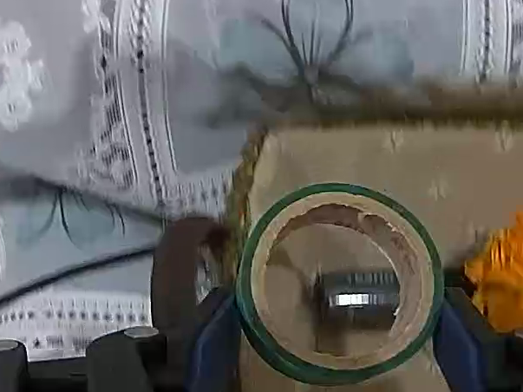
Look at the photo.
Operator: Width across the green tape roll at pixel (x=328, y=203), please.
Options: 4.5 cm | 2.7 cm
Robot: 4.5 cm
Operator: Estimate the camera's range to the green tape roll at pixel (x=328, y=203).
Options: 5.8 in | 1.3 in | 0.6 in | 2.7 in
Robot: 5.8 in
